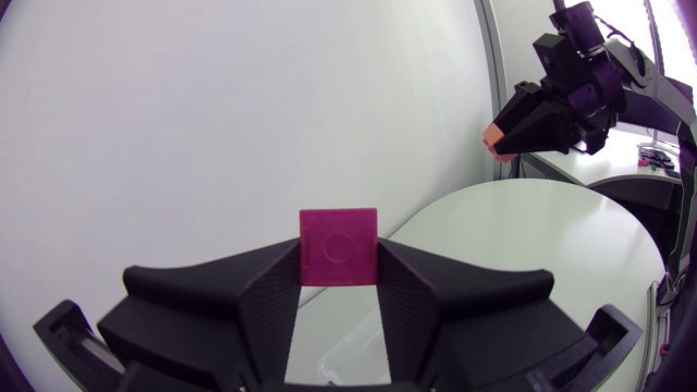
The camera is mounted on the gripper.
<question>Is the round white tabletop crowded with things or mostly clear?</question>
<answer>The round white tabletop is mostly clear.</answer>
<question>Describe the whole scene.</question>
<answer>In the foreground, a black gripper holds a magenta block between its two fingers, above a pale table surface. On the right, another robot arm with a black gripper holds an orange-pink object near a round white tabletop. A plain white wall or panel fills much of the left side, and part of a desk is visible in the background on the right.</answer>
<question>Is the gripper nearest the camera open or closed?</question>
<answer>Closed on an object</answer>
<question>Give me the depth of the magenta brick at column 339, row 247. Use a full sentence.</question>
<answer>Looking through the camera, the magenta brick at column 339, row 247 is about 0.098m away.</answer>
